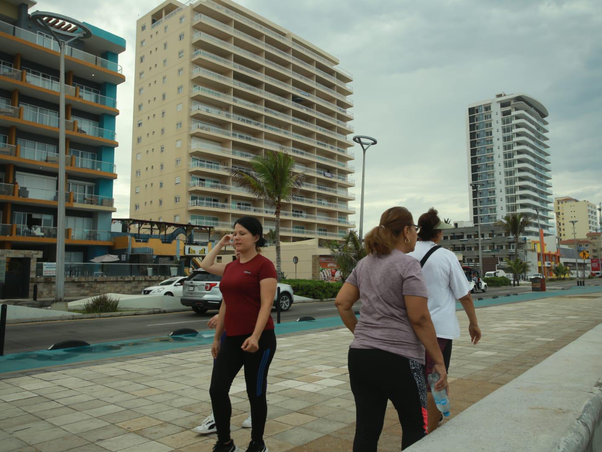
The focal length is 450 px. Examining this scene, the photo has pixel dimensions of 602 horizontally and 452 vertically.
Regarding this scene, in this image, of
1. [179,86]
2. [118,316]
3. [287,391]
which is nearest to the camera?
[287,391]

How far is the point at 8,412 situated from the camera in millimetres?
4584

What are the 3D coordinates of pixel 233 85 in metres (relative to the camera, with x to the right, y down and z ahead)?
(-8.47, -17.58, 56.18)

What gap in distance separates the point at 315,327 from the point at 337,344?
310cm

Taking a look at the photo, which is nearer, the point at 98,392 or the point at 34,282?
the point at 98,392

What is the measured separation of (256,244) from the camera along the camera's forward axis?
3.53m

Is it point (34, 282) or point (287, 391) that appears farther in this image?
point (34, 282)

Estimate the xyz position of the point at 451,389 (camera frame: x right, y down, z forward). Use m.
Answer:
(1.75, 1.90, 5.13)

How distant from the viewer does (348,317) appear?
9.32 feet

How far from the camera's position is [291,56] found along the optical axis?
65381mm

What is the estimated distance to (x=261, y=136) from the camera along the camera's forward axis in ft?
196

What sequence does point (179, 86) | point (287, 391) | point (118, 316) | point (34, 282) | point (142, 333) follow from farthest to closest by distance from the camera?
point (179, 86), point (34, 282), point (118, 316), point (142, 333), point (287, 391)

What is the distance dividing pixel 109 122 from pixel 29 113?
17.9 ft

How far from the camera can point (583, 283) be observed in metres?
40.7

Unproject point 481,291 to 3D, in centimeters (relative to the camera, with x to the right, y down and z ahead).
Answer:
(1531, 555, 3744)

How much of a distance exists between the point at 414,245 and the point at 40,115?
109 ft

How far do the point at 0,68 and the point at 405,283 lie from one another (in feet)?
113

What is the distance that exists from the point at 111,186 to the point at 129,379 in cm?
3057

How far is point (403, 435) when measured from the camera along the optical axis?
8.14 feet

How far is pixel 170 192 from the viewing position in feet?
180

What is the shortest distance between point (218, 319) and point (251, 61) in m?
60.3

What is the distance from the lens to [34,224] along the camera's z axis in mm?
30471

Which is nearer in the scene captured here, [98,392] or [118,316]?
[98,392]
